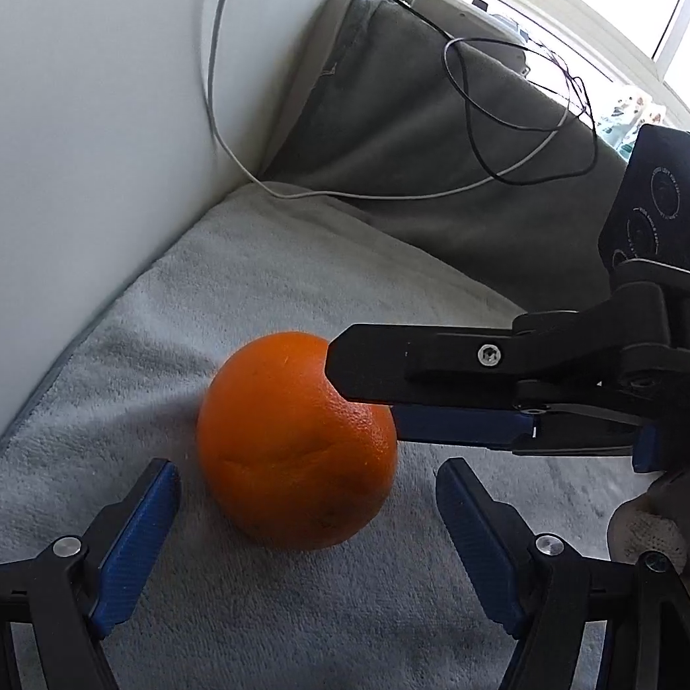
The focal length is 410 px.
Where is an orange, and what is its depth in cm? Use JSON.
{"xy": [300, 463], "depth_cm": 10.0}
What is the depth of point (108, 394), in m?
0.140
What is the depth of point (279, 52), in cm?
22.6
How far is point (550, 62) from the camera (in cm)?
25.7
